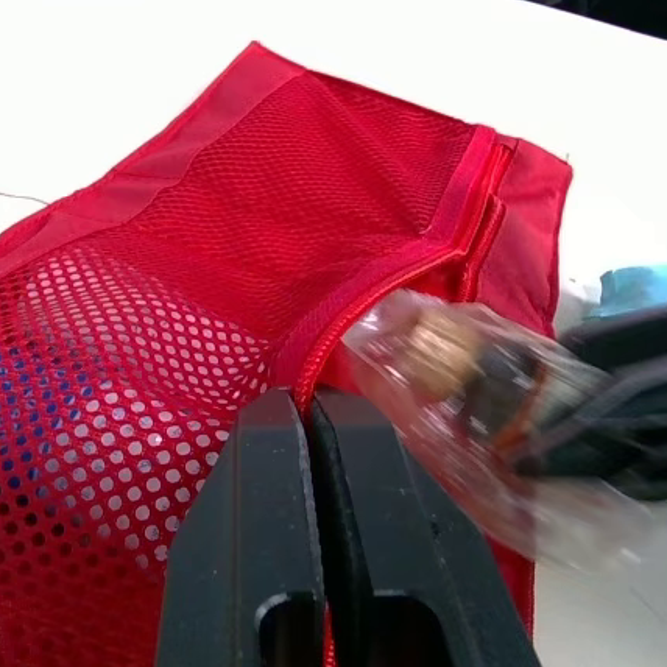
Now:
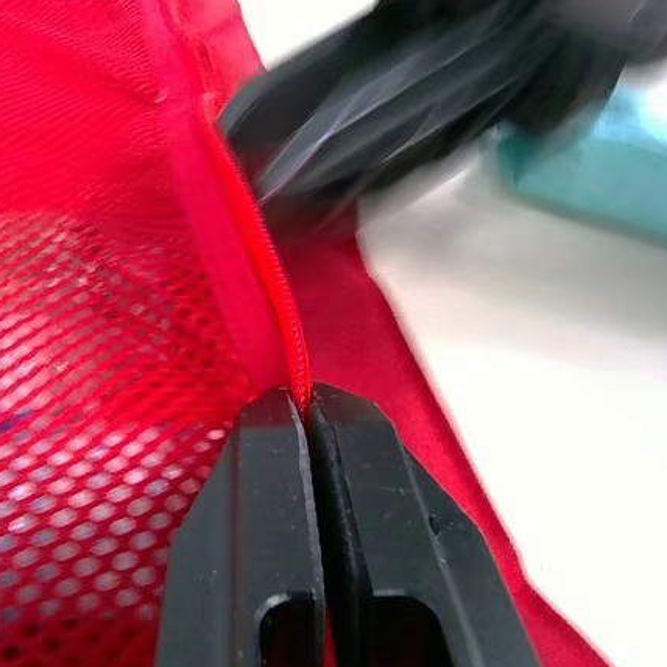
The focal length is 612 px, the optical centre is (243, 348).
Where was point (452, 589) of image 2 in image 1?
on the gripper
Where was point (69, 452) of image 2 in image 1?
hidden
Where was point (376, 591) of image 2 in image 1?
on the gripper
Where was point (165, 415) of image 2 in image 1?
hidden
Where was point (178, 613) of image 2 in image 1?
on the gripper
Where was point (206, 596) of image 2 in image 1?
on the gripper
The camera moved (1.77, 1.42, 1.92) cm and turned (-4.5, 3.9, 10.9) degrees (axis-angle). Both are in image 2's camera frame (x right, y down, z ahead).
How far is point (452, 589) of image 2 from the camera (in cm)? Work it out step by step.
Same point in image 1: it moves with the camera, so can't triangulate
Depth by eye ≈ 5.7 cm
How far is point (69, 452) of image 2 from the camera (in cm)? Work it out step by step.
Same point in image 1: hidden, so can't triangulate
Depth by eye ≈ 10.2 cm
